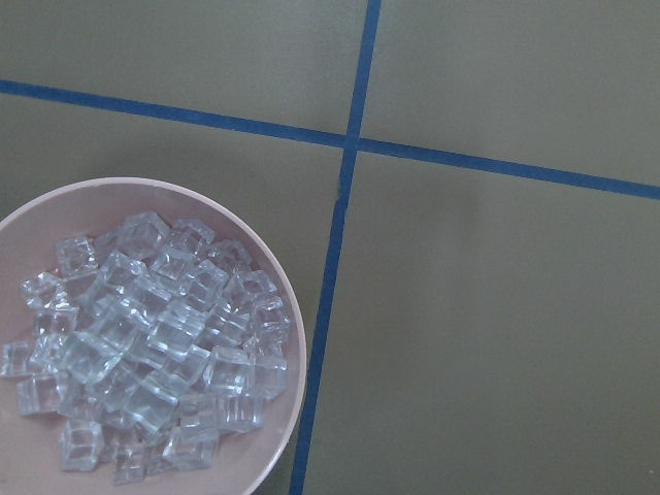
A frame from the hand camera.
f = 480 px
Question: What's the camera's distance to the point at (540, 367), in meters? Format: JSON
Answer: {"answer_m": 0.364}

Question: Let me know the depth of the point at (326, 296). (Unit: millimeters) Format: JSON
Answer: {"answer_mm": 361}

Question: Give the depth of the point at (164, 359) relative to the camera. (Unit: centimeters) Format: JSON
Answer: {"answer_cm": 30.0}

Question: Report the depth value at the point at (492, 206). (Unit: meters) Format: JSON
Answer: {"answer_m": 0.368}

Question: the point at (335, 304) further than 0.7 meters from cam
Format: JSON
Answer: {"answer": false}

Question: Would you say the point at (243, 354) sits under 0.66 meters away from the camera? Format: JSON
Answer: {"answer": true}

